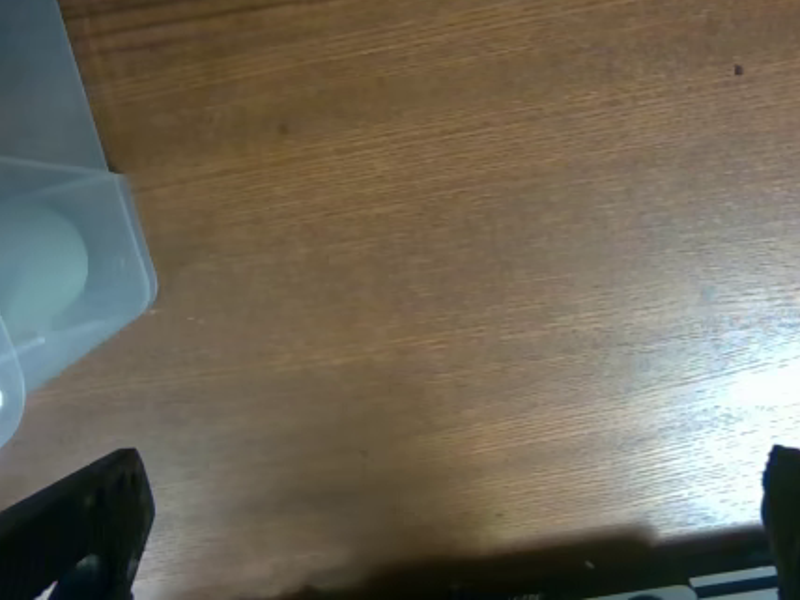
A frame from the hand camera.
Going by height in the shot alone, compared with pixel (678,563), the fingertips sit higher.
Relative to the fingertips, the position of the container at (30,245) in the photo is higher.
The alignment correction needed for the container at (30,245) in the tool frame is 0.186 m left and 0.034 m down.
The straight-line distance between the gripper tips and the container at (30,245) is 0.258 m.
